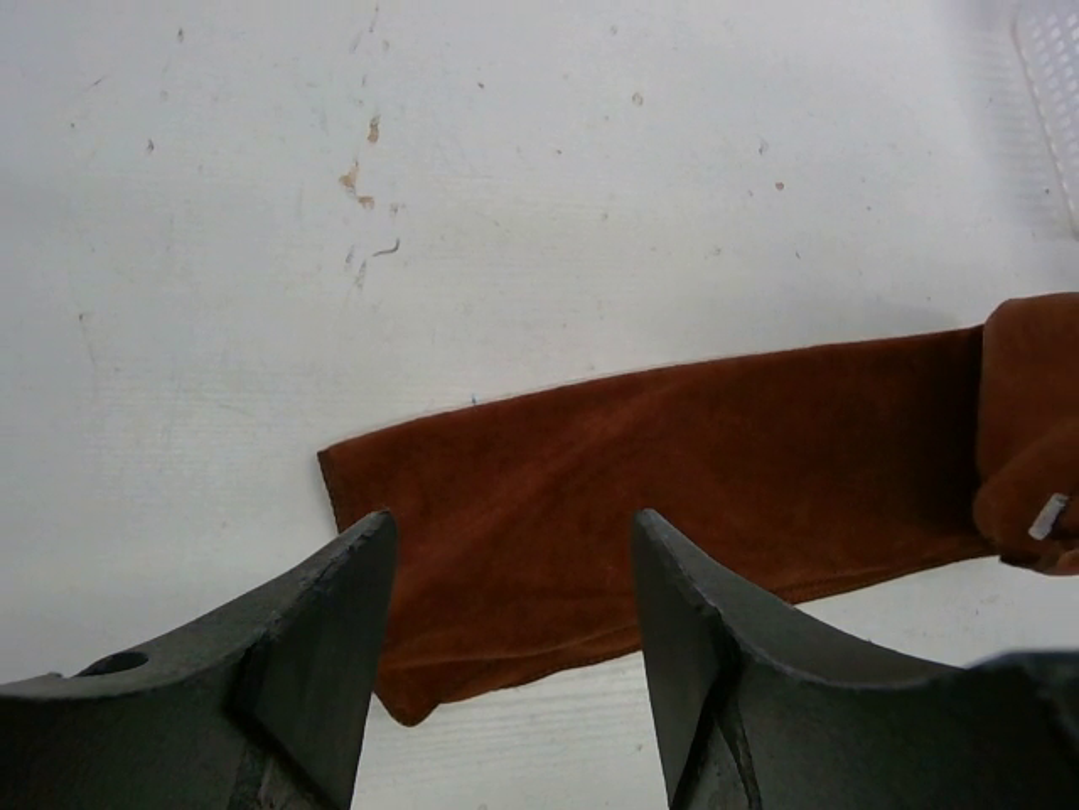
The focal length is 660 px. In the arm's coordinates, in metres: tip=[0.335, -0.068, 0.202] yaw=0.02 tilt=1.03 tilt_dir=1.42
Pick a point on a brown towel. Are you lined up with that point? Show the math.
Brown towel: at (1029, 414)
Spot straight below the gripper: (426, 519)
Offset right in the image ≈ 0.338 m
Offset up in the image ≈ 0.060 m
Image right, in the arm's axes = (cos(yaw), sin(yaw)) = (cos(0.02), sin(0.02)) = (1.000, 0.020)
Image up, in the arm's axes = (-sin(yaw), cos(yaw)) = (-0.020, 1.000)
Move = offset right × image right + offset up × image up = 0.338 × (1.000, 0.020) + 0.060 × (-0.020, 1.000) = (0.337, 0.067) m
Goal = tip + move = (0.335, -0.068) + (0.337, 0.067) = (0.672, -0.001) m
Length of the move = √(0.337² + 0.067²) = 0.344 m
Lined up (within 0.02 m)? 0.344 ≥ 0.02, so no
